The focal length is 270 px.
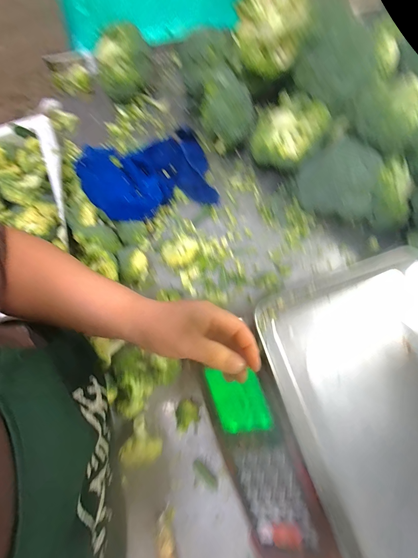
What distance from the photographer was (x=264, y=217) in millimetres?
526

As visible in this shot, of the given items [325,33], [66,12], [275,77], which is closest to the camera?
[325,33]

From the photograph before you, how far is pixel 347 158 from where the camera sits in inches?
17.17

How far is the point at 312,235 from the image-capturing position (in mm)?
516

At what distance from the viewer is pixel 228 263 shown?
496 mm

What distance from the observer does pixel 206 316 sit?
0.265 meters

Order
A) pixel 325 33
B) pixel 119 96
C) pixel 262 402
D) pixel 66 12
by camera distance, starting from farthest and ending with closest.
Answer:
pixel 66 12, pixel 119 96, pixel 325 33, pixel 262 402

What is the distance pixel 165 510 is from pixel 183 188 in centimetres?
52.0

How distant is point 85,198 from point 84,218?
55 mm

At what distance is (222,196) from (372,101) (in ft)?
0.943

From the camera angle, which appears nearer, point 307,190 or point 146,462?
point 146,462

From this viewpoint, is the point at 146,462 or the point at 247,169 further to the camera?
the point at 247,169

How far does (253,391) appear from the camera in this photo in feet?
1.189

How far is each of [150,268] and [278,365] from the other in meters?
0.274

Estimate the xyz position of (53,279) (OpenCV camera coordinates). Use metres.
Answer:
(-0.157, 0.000, 0.274)

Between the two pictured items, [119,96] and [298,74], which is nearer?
[298,74]

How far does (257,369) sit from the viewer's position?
27.0 centimetres

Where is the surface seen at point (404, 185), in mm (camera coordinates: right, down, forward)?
(326, -156, 448)

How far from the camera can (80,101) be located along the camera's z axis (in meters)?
0.607

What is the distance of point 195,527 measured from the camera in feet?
1.337

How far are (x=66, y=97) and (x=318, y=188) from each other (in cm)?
59.0

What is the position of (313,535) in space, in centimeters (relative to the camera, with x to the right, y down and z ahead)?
(12.2, 29.8, 32.8)

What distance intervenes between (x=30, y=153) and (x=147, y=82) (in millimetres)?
327
